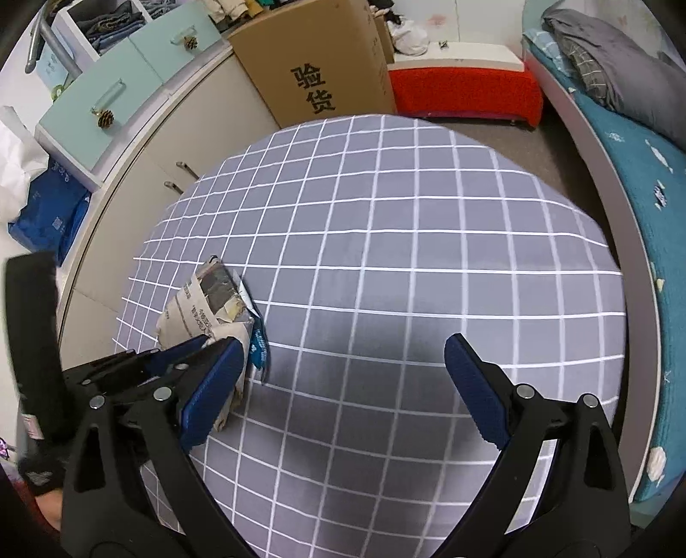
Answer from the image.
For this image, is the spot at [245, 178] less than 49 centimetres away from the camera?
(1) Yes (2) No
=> 1
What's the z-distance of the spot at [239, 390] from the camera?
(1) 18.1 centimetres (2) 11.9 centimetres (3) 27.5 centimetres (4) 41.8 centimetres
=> 1
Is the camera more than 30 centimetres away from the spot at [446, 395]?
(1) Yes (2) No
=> 2
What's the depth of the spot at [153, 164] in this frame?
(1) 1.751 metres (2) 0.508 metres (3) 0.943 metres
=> 2
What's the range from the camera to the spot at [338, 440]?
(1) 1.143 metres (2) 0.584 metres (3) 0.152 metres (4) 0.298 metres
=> 3
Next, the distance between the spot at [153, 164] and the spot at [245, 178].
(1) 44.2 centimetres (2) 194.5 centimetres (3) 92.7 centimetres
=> 1
